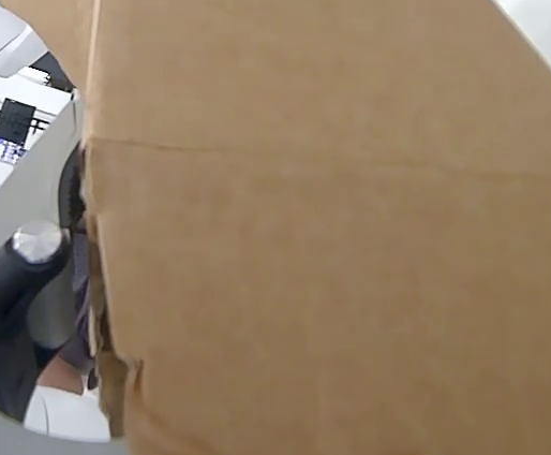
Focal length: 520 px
depth from camera for the spot at (x=322, y=199)
Roughly is fine.
Answer:
7cm
The spot at (x=23, y=176) and the spot at (x=152, y=449): which one is nearer to the camera?
Answer:
the spot at (x=152, y=449)
How far do you reckon the spot at (x=326, y=175) is from the spot at (x=23, y=176)? Roughly is fine.
Answer:
6cm
How far from the camera would you say the spot at (x=236, y=52) is? Roughly is fine.
Answer:
8cm
How far is the spot at (x=322, y=199) to the spot at (x=355, y=93)? Roughly is fine.
Answer:
2cm
Tell me the distance between the spot at (x=152, y=449) and the spot at (x=382, y=50). Roughly is fine.
Answer:
7cm
Can you tell how far the spot at (x=326, y=175) is from the camera? Roughly is fine.
Answer:
7cm
